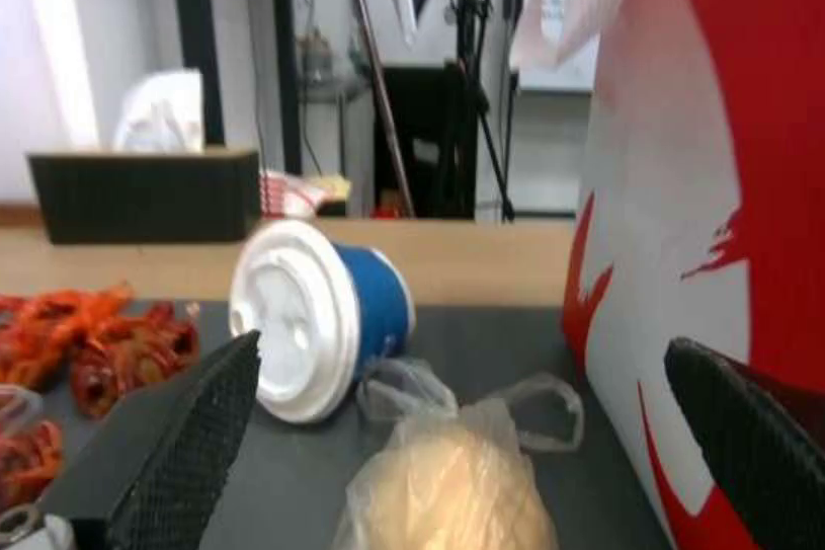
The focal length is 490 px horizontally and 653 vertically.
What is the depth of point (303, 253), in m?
0.280
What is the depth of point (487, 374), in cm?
34.8
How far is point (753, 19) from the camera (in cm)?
14.1
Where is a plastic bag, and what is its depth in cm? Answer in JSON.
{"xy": [447, 538], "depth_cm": 17.4}
